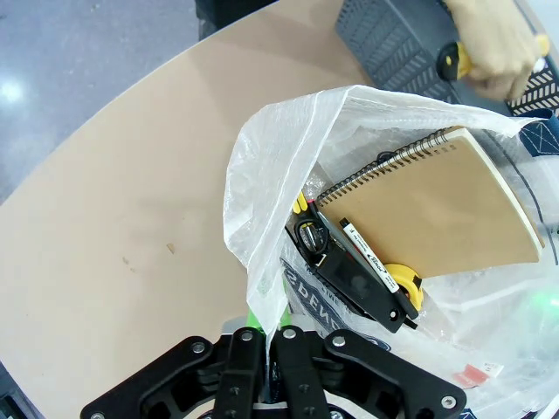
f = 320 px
point (356, 38) depth (from camera) ... 13.0 inches
spatial distance point (304, 349) to point (430, 62) ... 10.7 inches
depth order point (453, 103) vs point (41, 128) - farther ... point (41, 128)
Euclidean distance point (41, 128) to point (79, 15) ... 24.2 inches
point (44, 38) camera depth ... 44.4 inches
measured distance point (453, 103) to point (44, 38) ... 71.6 inches
greater camera distance (point (430, 62), point (79, 15)) ... point (79, 15)
